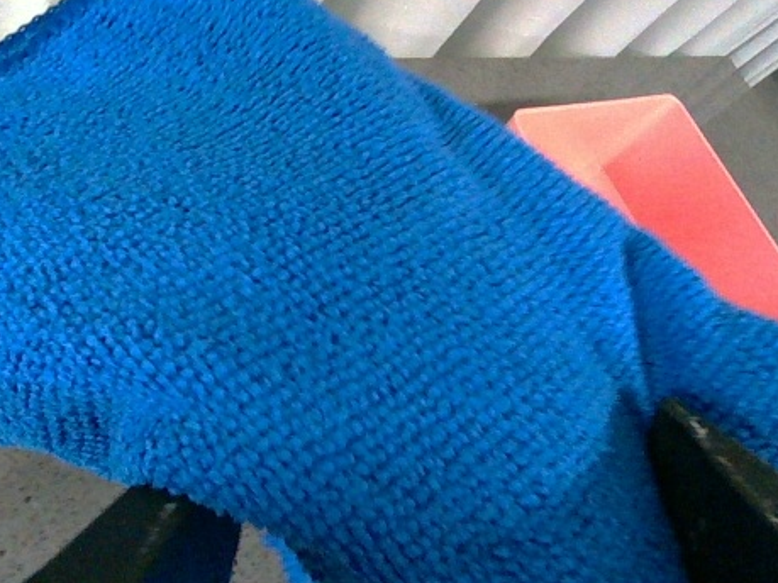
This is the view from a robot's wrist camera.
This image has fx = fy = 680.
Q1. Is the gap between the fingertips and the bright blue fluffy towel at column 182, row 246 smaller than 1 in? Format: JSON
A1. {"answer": false}

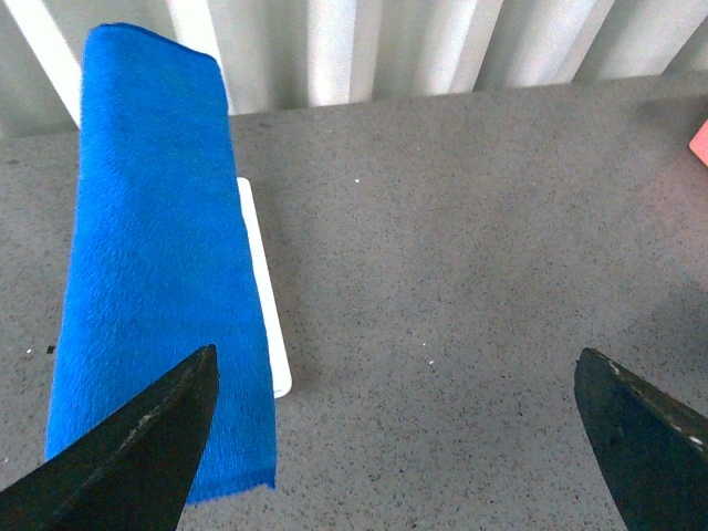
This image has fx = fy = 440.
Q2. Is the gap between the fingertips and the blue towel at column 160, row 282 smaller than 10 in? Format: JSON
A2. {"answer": true}

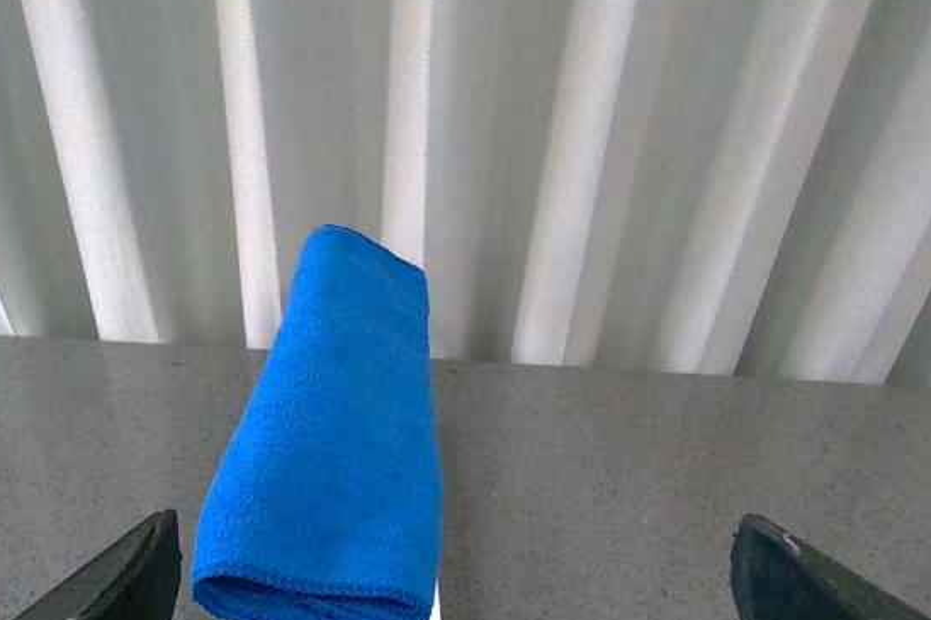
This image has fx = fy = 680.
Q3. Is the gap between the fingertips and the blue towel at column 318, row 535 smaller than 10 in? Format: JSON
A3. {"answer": true}

